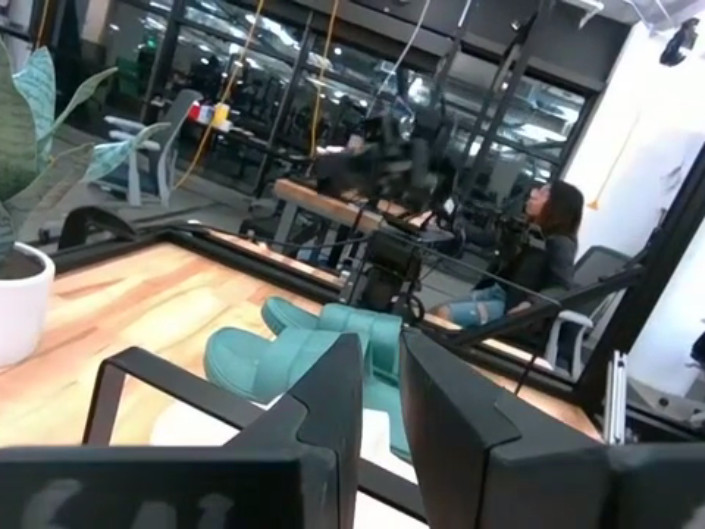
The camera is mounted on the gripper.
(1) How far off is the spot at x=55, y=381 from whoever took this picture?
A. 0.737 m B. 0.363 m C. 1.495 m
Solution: B. 0.363 m
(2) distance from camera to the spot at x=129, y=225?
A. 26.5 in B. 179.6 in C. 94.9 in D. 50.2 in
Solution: A. 26.5 in
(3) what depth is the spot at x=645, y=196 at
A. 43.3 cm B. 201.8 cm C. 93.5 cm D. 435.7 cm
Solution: D. 435.7 cm
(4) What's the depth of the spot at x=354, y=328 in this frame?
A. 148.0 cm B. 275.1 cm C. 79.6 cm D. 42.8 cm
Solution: D. 42.8 cm
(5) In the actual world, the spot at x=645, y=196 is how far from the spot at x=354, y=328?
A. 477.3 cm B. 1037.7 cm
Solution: A. 477.3 cm
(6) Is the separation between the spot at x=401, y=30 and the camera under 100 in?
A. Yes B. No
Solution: B. No
